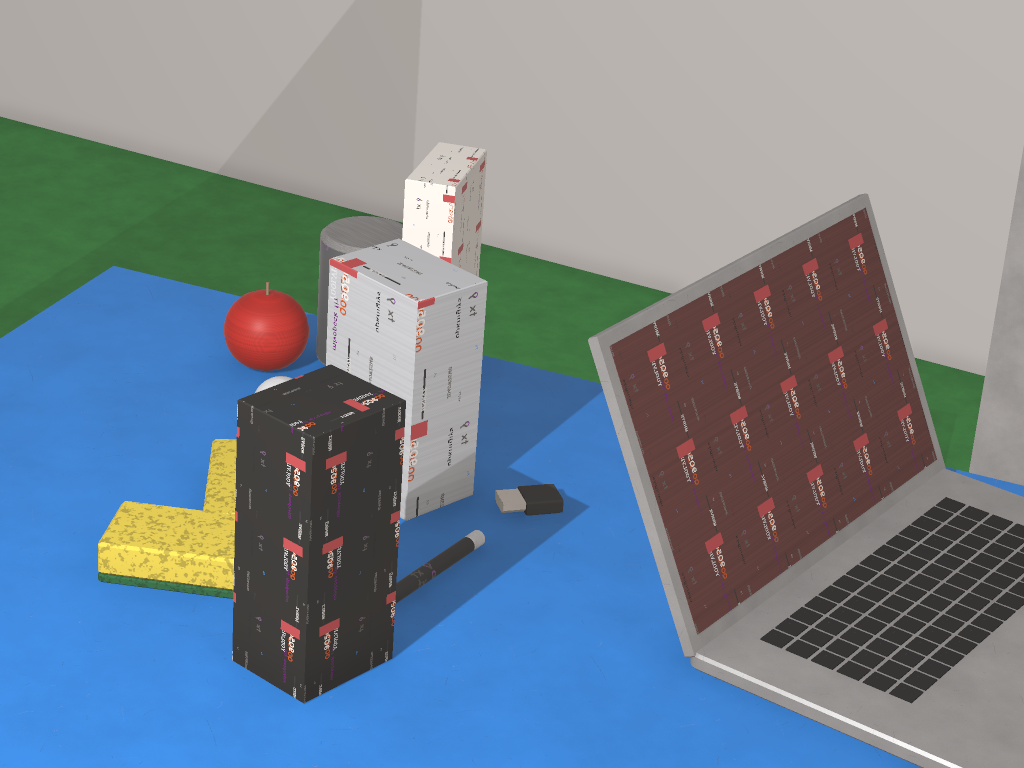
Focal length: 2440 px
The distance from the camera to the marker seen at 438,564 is 1.7 m.
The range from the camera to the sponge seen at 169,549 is 1.6 m.
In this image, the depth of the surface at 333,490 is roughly 1.5 m.
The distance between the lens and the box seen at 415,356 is 1.7 m.
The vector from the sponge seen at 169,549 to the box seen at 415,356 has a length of 0.2 m.
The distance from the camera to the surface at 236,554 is 1.5 m.
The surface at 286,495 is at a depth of 1.5 m.
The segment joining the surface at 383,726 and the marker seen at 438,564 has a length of 0.2 m.
